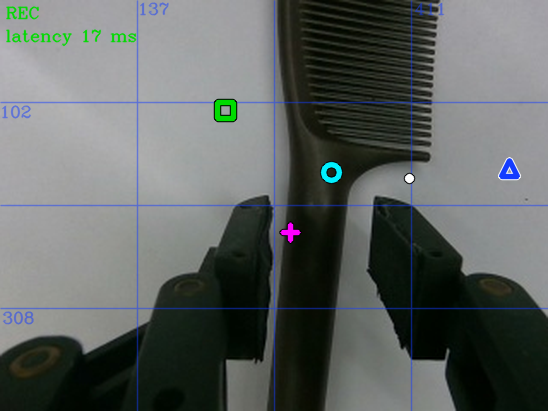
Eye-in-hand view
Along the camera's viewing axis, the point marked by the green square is 4.7 in out.
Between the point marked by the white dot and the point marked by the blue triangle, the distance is 1.4 in.
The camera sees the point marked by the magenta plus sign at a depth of 3.8 in.
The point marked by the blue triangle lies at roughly 5.0 in from the camera.
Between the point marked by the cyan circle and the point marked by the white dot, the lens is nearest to the point marked by the cyan circle.
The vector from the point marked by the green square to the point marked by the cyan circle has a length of 1.8 in.
